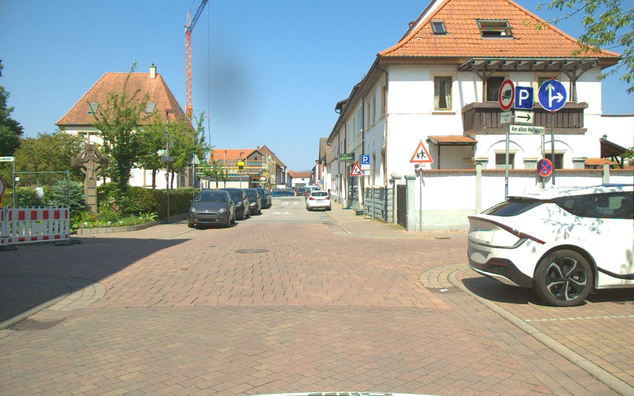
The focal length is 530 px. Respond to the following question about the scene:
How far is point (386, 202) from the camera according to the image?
23.0 m

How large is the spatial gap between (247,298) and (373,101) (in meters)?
21.6

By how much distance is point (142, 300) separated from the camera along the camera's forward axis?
761cm

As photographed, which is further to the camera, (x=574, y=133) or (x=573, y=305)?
(x=574, y=133)

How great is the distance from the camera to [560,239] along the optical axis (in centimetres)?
703

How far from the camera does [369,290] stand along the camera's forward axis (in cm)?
829

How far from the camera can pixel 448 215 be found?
733 inches

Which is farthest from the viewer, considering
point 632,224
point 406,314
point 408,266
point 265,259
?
point 265,259

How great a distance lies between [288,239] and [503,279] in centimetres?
928

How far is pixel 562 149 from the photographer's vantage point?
21.5m

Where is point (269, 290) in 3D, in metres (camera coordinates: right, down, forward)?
(-0.81, 1.41, 8.25)

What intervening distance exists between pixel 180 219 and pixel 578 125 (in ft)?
60.0

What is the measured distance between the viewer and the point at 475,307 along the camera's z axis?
24.1 feet

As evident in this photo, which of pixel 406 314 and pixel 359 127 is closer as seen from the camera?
pixel 406 314

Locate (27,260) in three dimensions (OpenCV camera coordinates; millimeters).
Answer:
(-6613, 1398, 11950)

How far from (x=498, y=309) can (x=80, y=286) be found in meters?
6.52

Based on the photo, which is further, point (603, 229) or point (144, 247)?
point (144, 247)

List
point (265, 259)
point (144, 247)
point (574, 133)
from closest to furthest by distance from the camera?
point (265, 259) < point (144, 247) < point (574, 133)

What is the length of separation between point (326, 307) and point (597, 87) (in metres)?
20.7

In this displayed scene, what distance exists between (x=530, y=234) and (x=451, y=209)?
11651mm

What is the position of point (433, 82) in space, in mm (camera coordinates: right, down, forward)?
(4737, -4598, 22763)

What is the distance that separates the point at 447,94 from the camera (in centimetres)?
2320

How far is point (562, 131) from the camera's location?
2149cm
